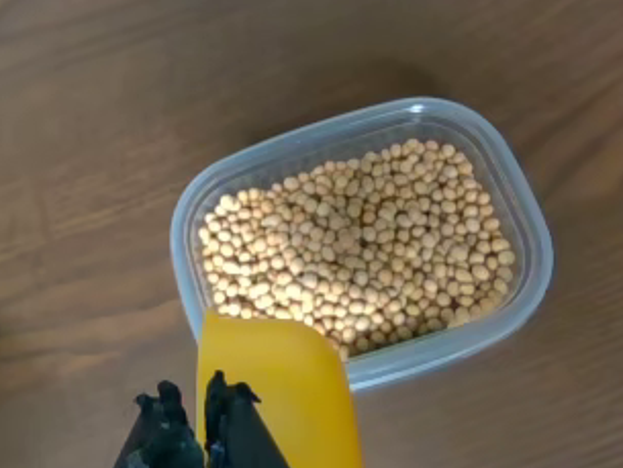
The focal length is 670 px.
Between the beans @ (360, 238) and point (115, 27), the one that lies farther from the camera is point (115, 27).
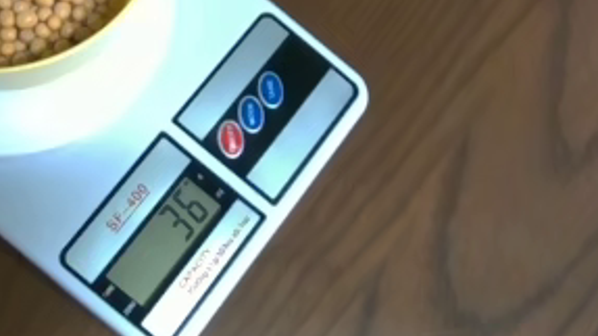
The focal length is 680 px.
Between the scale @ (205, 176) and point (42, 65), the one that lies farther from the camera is the scale @ (205, 176).
